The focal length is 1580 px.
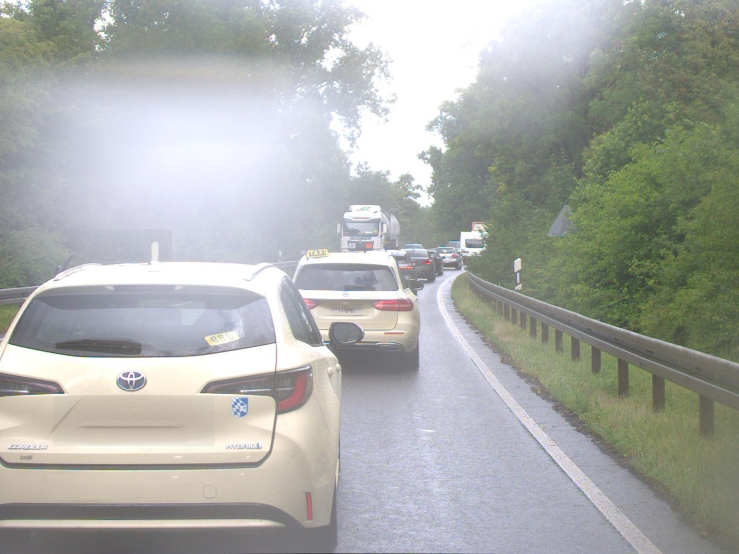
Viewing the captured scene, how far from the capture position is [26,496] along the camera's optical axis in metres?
6.73

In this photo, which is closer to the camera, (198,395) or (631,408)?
(198,395)

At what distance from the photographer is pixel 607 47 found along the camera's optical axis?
59906 millimetres

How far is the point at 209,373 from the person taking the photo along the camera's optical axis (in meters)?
6.76

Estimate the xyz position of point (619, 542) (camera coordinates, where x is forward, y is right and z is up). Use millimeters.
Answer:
(8256, 1301, -1374)

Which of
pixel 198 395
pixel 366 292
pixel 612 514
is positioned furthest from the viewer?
pixel 366 292

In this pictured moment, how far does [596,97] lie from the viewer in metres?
56.9

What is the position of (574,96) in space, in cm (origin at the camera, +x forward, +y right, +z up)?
(5542, 717, 627)

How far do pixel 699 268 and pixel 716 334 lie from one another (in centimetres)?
315

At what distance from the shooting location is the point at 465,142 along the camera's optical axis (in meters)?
59.1

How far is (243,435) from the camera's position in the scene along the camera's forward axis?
6.75 m

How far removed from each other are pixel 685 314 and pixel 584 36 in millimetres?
31399

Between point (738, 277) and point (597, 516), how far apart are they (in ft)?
46.2

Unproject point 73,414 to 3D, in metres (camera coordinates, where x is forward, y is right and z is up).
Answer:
(6.71, -1.26, -0.58)

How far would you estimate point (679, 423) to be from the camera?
12656 millimetres

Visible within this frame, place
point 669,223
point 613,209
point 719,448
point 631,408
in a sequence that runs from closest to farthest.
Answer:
point 719,448 → point 631,408 → point 669,223 → point 613,209

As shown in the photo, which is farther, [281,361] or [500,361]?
[500,361]

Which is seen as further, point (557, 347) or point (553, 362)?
point (557, 347)

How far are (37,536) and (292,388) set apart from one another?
125cm

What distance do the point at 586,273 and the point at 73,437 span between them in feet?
86.0

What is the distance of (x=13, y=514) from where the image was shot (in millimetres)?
6738

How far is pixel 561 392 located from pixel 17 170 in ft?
99.1

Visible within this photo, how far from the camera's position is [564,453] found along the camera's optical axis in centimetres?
1187
